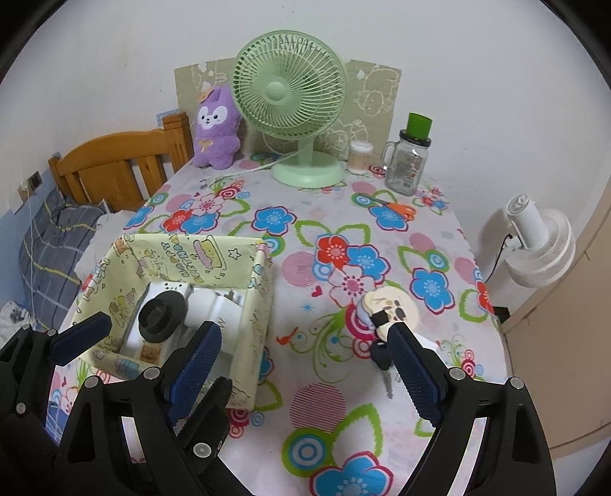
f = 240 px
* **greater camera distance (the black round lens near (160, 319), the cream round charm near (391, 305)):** the cream round charm
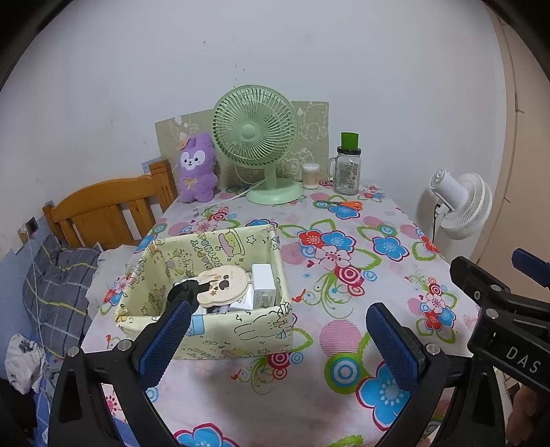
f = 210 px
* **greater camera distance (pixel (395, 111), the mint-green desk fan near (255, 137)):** pixel (395, 111)
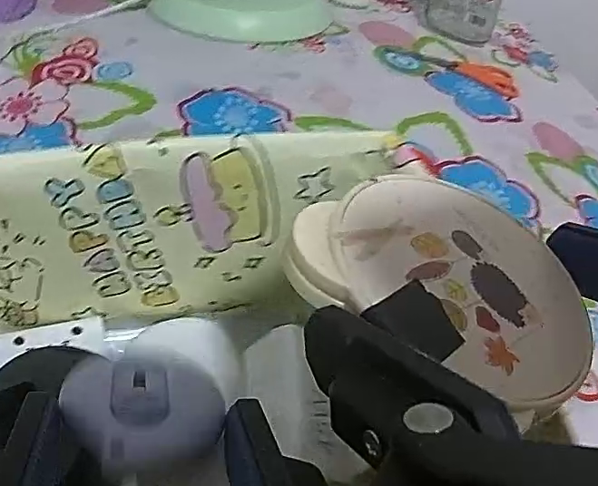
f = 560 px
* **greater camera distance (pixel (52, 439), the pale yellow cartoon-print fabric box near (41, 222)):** the pale yellow cartoon-print fabric box near (41, 222)
